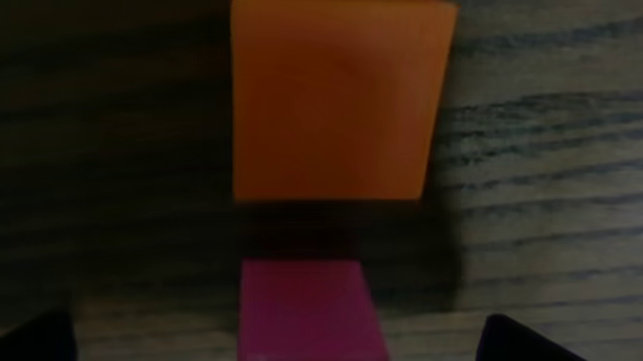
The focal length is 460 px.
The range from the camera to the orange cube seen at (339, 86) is 0.055 metres.
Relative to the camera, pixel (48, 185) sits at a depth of 0.084 metres.
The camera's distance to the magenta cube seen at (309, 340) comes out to 0.079 metres.
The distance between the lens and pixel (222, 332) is 0.107 metres.
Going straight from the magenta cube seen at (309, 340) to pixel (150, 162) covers 0.044 metres.
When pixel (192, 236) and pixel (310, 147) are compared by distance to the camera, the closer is pixel (310, 147).
